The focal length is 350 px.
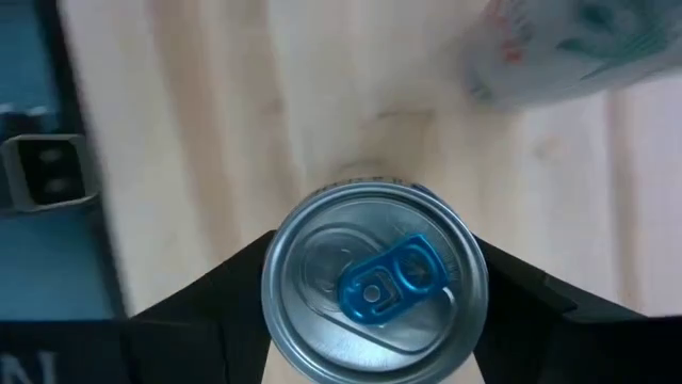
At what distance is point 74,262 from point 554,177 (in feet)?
1.06

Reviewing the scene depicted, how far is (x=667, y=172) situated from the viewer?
18.3cm

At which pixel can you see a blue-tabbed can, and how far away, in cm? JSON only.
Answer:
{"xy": [375, 283], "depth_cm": 7.8}

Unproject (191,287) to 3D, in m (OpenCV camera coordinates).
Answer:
(-0.029, 0.020, 0.069)

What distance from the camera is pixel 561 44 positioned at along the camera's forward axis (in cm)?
9.5

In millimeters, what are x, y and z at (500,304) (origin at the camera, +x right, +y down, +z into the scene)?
(36, 25, 76)

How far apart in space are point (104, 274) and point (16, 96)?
0.13 meters

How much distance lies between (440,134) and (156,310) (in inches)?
6.85

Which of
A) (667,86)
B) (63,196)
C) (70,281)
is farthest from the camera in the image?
(70,281)

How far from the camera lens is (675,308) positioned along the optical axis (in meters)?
0.19

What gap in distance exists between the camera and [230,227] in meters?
0.23

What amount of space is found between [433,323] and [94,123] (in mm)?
253

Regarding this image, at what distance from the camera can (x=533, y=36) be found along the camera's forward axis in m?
0.11

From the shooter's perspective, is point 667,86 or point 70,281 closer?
point 667,86

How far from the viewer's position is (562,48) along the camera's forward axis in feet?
0.32

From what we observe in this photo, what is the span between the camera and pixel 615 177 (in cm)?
18.7

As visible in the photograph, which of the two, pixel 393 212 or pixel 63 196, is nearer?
pixel 393 212

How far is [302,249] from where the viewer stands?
0.08 metres
